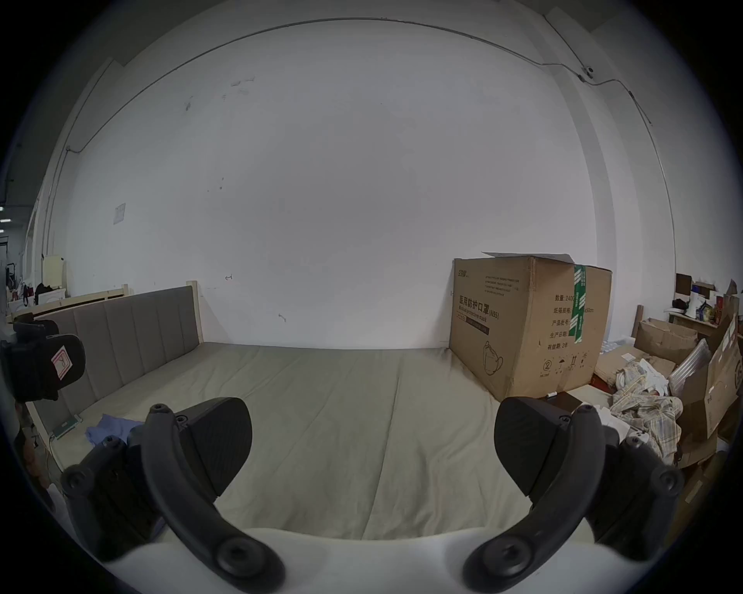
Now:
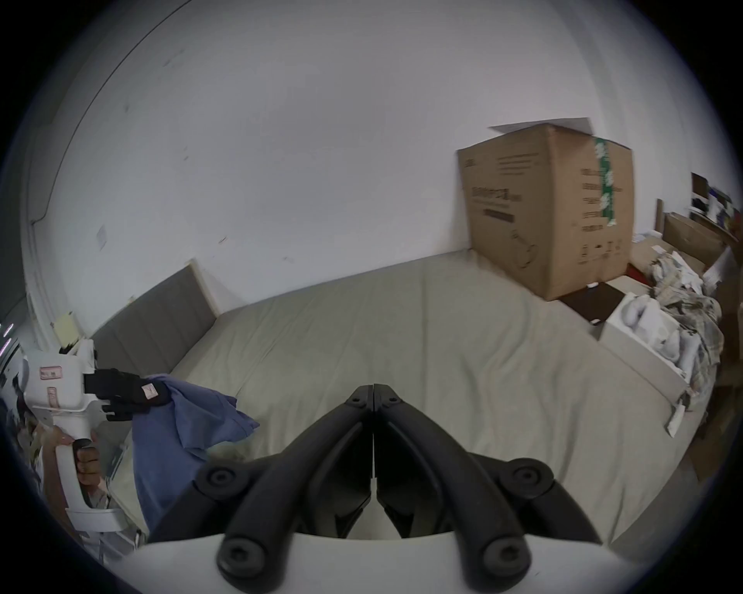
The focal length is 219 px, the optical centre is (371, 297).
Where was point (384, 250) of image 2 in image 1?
[371, 334]
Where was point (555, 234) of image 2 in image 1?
[521, 351]
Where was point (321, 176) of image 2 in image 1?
[333, 254]
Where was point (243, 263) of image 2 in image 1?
[240, 305]
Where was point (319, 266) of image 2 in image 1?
[308, 332]
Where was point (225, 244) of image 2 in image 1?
[230, 282]
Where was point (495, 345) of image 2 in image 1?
[449, 438]
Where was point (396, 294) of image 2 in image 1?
[372, 378]
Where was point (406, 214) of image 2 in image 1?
[397, 306]
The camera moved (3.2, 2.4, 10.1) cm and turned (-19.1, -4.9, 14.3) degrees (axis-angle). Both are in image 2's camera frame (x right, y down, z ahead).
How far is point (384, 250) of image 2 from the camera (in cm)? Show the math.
Match in image 1: (371, 334)
Lens distortion: small
Without the rotation = (371, 334) rotated by (19.1, 4.9, -14.3) degrees = (390, 257)
Disparity in y = 257 − 250 = 7 px, too small to triangulate
Depth ≈ 106.3 cm
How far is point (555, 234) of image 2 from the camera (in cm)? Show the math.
Match in image 1: (521, 351)
Lens distortion: too large to triangulate
Depth ≈ 43.4 cm
